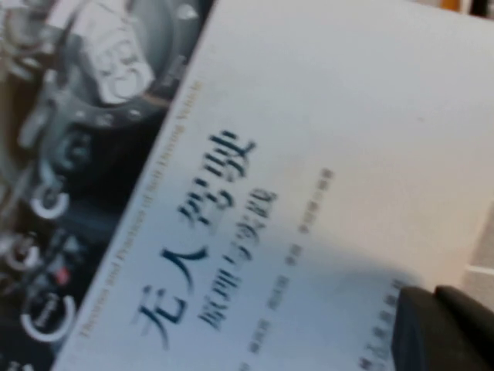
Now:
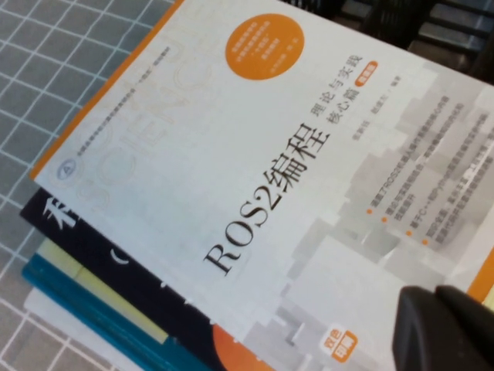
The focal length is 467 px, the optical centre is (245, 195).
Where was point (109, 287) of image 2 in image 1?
out of view
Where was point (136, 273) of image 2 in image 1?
out of view
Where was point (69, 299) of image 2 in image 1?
out of view
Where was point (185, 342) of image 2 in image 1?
out of view
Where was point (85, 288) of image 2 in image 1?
out of view
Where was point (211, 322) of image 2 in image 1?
out of view
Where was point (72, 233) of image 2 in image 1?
out of view
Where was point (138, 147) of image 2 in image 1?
out of view
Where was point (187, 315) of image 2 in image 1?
out of view
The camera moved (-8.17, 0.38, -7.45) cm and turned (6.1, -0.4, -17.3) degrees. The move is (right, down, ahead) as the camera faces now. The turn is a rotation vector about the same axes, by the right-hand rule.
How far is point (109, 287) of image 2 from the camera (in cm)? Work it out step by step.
Match in image 1: out of view, so can't triangulate
Depth by eye: about 28.4 cm
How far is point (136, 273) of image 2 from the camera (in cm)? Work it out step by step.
Match in image 1: out of view, so can't triangulate
Depth by eye: about 27.9 cm
